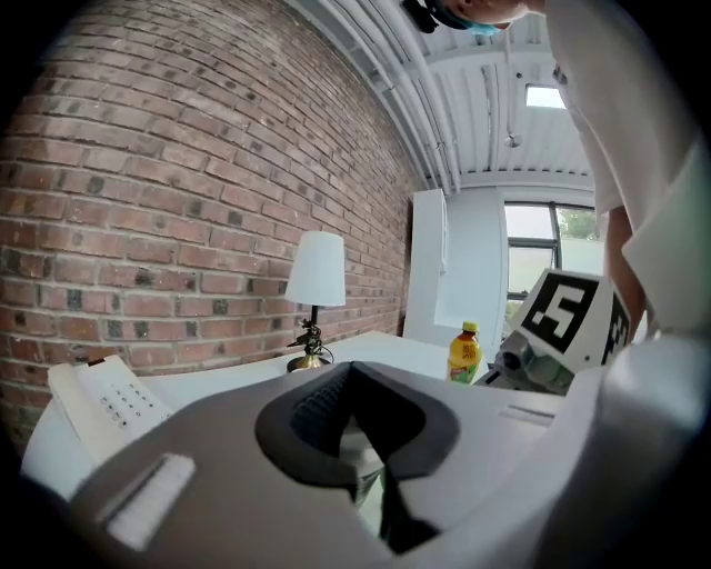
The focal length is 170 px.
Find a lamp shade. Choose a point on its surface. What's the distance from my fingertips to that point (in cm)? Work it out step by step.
Where the fingertips would meet: pixel (364, 359), depth: about 11.0 cm
Lamp shade: pixel (317, 281), depth: about 37.5 cm
Forward = object depth - fingertip depth = 37.5 - 11.0 = 26.5 cm
Right of the fingertips: about -8.9 cm
Down from the fingertips: about -5.5 cm
Total distance = sqrt(forward^2 + right^2 + down^2) = sqrt(26.5^2 + (-8.9)^2 + (-5.5)^2) = 28.5 cm
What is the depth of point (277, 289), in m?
0.507
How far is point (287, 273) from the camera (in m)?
0.535
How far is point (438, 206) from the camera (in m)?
1.337
